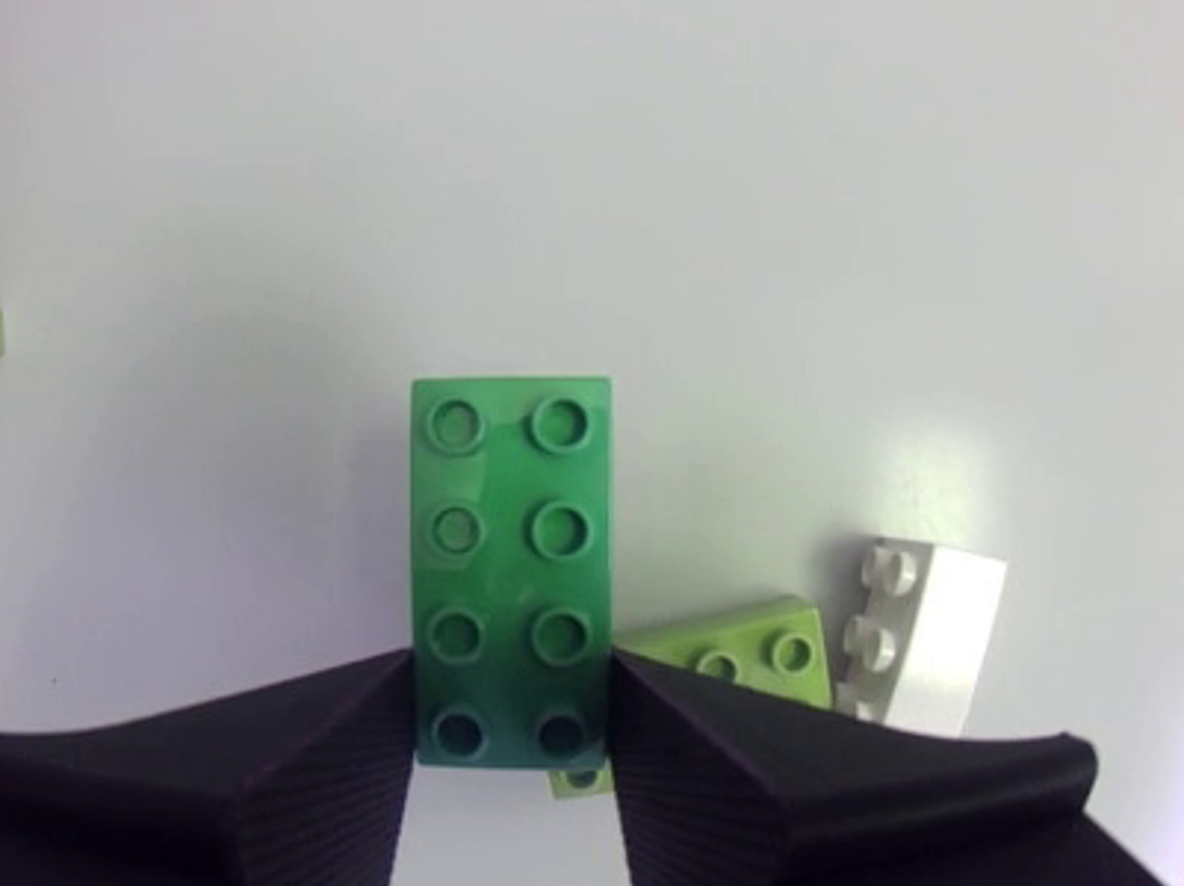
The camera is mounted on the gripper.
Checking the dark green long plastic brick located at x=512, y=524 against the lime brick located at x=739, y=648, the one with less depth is the dark green long plastic brick.
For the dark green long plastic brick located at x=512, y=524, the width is 3 cm.
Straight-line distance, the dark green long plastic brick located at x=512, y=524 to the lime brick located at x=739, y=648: 6 cm.
